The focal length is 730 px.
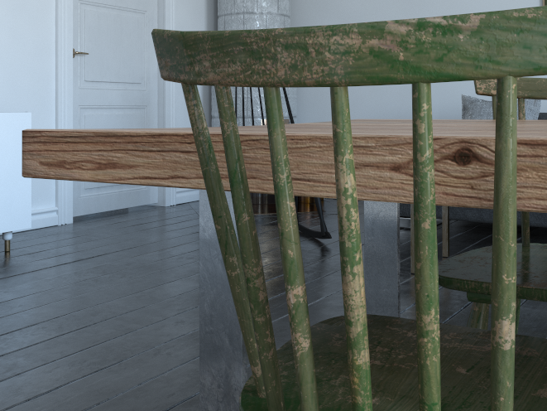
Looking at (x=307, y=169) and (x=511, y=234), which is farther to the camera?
(x=307, y=169)

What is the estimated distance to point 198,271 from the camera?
3.44 meters

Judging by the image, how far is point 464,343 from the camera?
3.16 ft

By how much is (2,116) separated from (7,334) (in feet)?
5.12

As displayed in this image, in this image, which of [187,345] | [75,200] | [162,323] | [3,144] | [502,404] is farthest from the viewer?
[75,200]

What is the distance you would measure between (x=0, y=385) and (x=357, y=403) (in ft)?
5.49

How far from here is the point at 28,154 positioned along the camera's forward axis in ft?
3.13

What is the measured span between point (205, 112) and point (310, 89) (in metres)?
0.91

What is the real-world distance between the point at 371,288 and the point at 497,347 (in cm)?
107

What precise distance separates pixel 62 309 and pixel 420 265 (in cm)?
243

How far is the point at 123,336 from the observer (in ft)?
8.19

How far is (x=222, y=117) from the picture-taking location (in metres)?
0.67

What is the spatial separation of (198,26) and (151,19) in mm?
508

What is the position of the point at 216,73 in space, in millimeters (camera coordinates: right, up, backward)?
(-52, 119, -654)

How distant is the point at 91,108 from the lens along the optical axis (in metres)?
5.04

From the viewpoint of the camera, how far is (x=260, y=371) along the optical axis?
0.79m

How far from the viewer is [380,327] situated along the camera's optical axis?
103 cm

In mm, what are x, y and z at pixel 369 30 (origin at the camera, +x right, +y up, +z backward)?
(74, 135, -550)

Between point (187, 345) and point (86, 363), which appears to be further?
point (187, 345)

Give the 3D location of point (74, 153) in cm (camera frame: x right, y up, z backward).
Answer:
(-25, 6, -91)

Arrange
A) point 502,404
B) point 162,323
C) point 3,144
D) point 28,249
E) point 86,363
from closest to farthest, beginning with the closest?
point 502,404, point 86,363, point 162,323, point 3,144, point 28,249

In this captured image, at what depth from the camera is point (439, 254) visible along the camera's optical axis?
3.76 meters
